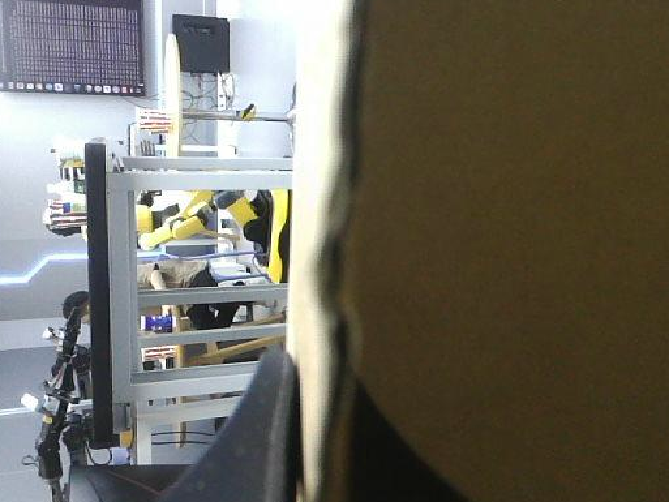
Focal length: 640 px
Please tell me the depth of point (154, 261) as seen from the camera. No need to be exact. Answer: ~4.9 meters
How much distance separates the camera from point (72, 437)? No need to be exact. Answer: ~2.1 meters
Work out how far point (30, 340) is from the camera's viewpoint. No need to be exact. Answer: ~6.8 meters
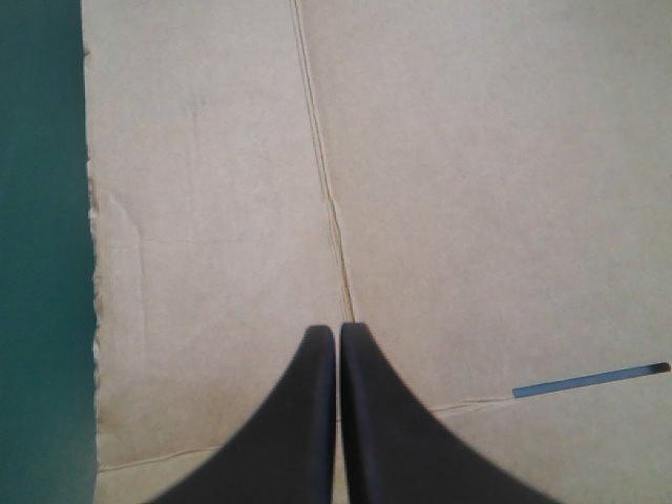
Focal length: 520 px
Please tell me the depth of point (415, 194) as seen from the camera. No need to be exact. Answer: ~0.2 meters
Work out how far point (116, 28) is from the camera's viewpoint. No need to be exact. Answer: ~0.3 meters
